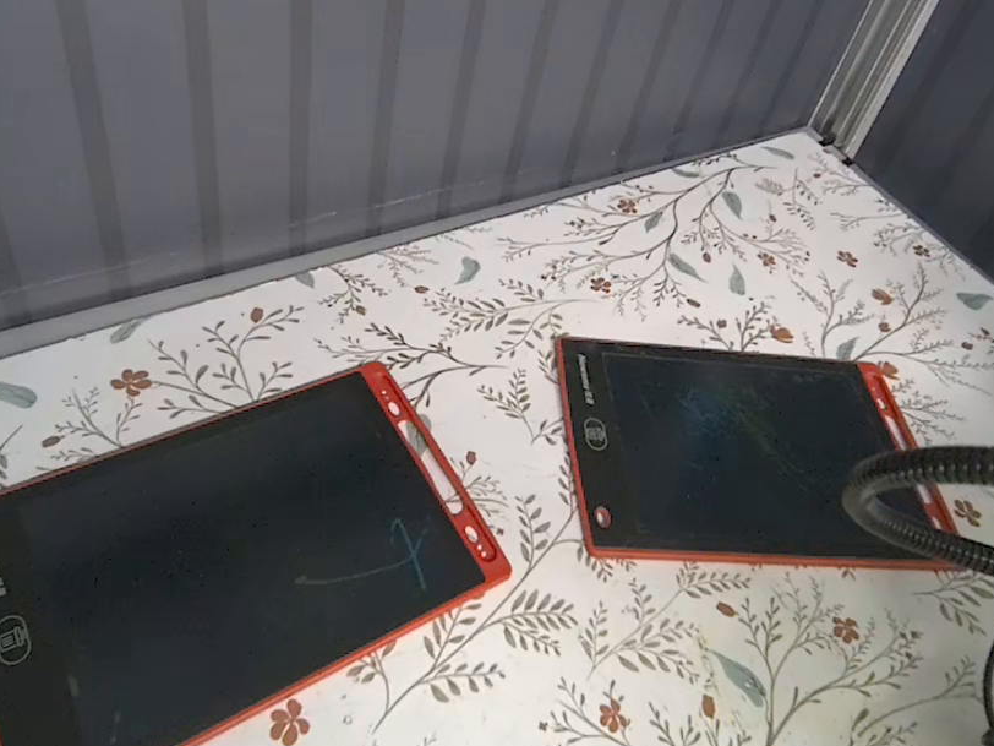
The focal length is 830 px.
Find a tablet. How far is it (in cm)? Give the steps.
Pixel: (202, 570)
Edge pixels: (171, 433), (270, 707)
Apparent span = √((270 − 171)² + (707 − 433)²) = 291 px
Actual span ≈ 13.9 cm
Distance = focal length × actual span ÷ apparent span = 830 × 13.9 ÷ 291 = 39.6 cm
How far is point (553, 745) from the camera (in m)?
0.358
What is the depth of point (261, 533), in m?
0.394
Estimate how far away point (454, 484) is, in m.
0.433
